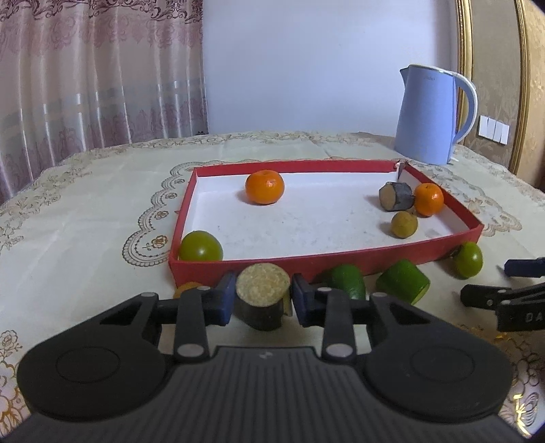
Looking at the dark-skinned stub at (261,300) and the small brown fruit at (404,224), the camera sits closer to the dark-skinned stub.
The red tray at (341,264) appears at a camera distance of 0.18m.
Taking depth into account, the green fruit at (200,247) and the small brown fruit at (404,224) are 0.20m apart.
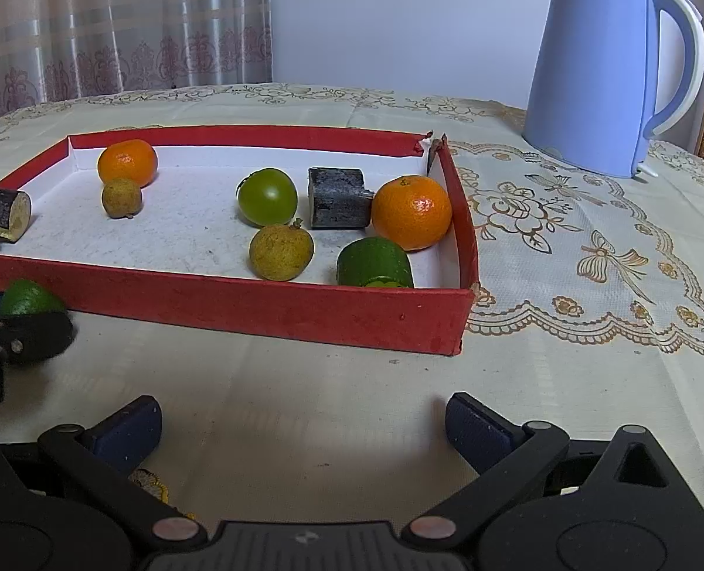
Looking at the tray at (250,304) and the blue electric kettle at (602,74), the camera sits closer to the tray.
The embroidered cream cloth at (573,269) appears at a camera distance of 0.25m.
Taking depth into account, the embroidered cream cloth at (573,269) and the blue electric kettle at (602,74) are 0.27m apart.
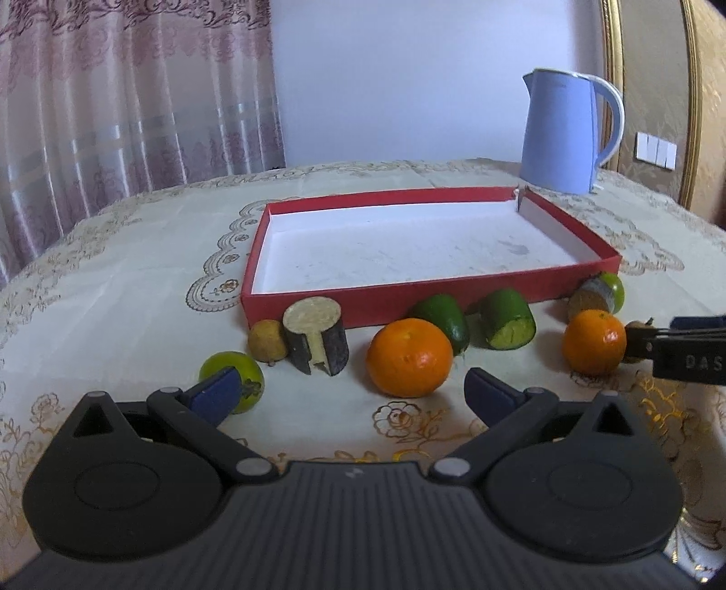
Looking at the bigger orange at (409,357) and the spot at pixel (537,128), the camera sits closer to the bigger orange at (409,357).
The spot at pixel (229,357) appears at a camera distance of 0.17m.
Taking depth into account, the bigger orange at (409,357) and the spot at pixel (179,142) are 1.02m apart.
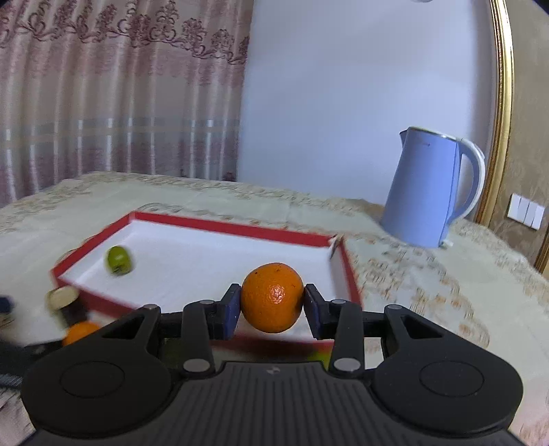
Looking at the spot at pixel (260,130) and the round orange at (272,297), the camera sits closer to the round orange at (272,297).
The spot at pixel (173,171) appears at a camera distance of 1.10m.
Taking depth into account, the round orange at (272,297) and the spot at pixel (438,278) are 0.35m apart.
